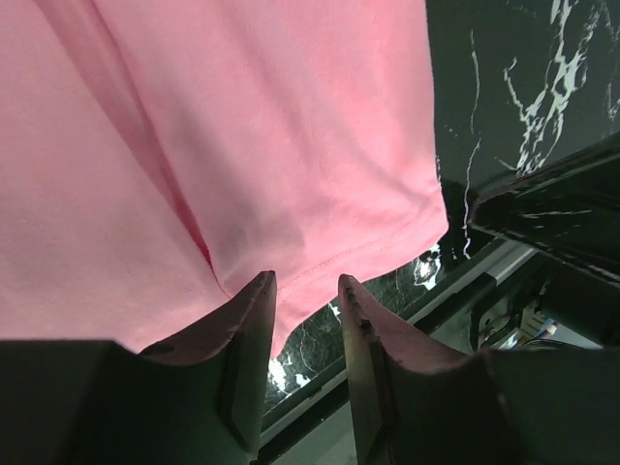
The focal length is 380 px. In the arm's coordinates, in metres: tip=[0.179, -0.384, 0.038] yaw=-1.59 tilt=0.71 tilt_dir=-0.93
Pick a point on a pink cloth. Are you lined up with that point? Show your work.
Pink cloth: at (197, 145)
Going straight down, the gripper lands at: (284, 266)
Gap right in the image ~ -0.032 m
Gap up in the image ~ 0.055 m
Image right, in the arm's axes = (cos(yaw), sin(yaw)) = (cos(-1.59), sin(-1.59)) = (-0.019, -1.000)
Image up, in the arm's axes = (-sin(yaw), cos(yaw)) = (1.000, -0.019)
Move = gap right * image right + gap up * image up = -0.032 * (-0.019, -1.000) + 0.055 * (1.000, -0.019) = (0.056, 0.031) m
Goal = tip + move = (0.179, -0.384) + (0.056, 0.031) = (0.235, -0.353) m
Length of the move = sqrt(0.056**2 + 0.031**2) = 0.064 m
Lined up (within 0.02 m)? 0.064 >= 0.02, so no
